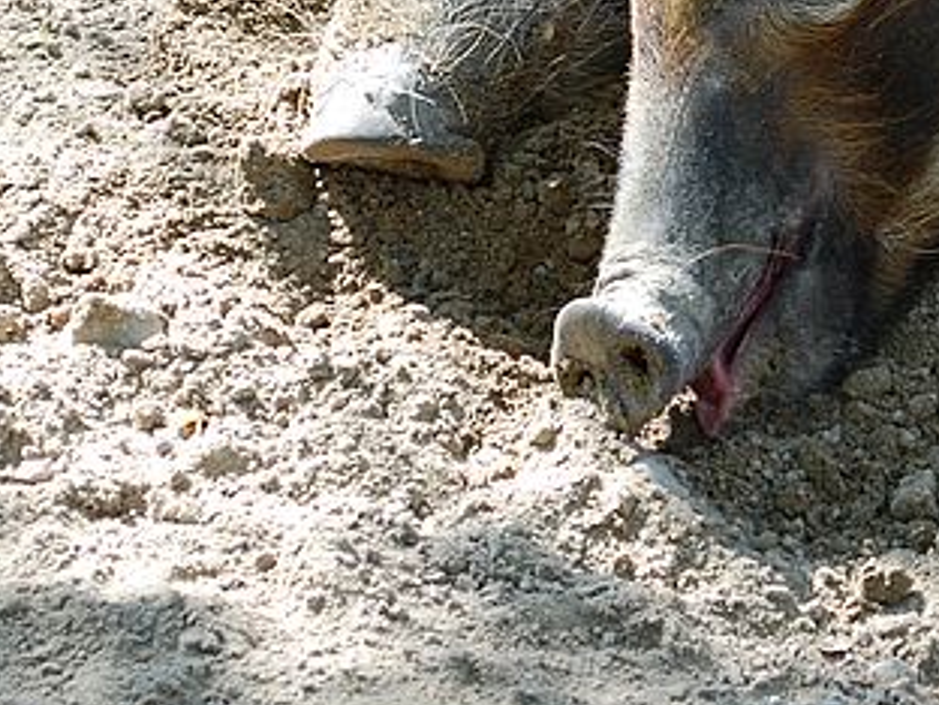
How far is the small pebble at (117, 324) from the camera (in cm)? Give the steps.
Edge pixels: (74, 312), (160, 335)
True span ≈ 10.9 cm
Apparent span = √((160 − 74)² + (335 − 312)²) = 89 px
Focal length ≈ 3150 px
Distance = focal length × true span ÷ apparent span = 3150 × 10.9 ÷ 89 = 385.8 cm
